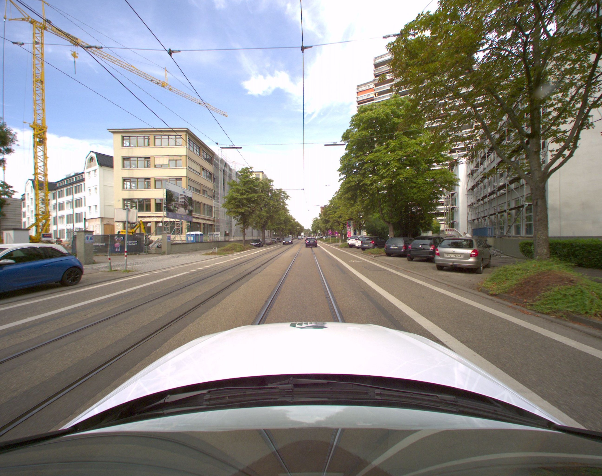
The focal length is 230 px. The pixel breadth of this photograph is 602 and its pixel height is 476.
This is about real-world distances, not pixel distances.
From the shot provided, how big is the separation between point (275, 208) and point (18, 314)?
39.7m

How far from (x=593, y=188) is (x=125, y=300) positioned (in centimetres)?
2181

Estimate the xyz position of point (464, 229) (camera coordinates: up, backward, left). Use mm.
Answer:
(927, -30242, -21362)

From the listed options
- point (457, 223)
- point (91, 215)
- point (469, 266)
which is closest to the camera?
point (469, 266)

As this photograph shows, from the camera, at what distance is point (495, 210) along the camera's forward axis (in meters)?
22.7

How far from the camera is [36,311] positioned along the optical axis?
16.0ft

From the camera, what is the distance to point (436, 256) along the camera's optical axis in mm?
9544

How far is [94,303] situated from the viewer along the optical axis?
5410 millimetres

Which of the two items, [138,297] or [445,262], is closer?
[138,297]

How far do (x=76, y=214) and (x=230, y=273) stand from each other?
267 feet

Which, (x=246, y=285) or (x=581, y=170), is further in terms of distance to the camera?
(x=581, y=170)

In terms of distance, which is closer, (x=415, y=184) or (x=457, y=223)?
(x=415, y=184)

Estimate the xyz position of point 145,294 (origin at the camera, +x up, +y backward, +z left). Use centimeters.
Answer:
(-157, -623, 441)

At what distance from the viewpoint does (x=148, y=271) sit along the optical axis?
1111cm

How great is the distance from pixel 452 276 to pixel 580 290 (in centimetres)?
412

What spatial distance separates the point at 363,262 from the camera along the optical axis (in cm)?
1305

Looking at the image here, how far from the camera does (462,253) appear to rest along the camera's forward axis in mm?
8775

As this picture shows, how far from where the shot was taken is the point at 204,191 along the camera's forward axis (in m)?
49.6

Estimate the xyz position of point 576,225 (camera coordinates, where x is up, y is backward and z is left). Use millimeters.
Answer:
(630, -12670, -15259)

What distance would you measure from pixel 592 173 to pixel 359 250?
15732 mm

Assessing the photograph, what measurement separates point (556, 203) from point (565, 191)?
74cm

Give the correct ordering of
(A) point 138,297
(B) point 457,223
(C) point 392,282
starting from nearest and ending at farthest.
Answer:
(A) point 138,297
(C) point 392,282
(B) point 457,223

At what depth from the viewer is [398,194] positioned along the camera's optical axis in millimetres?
24253
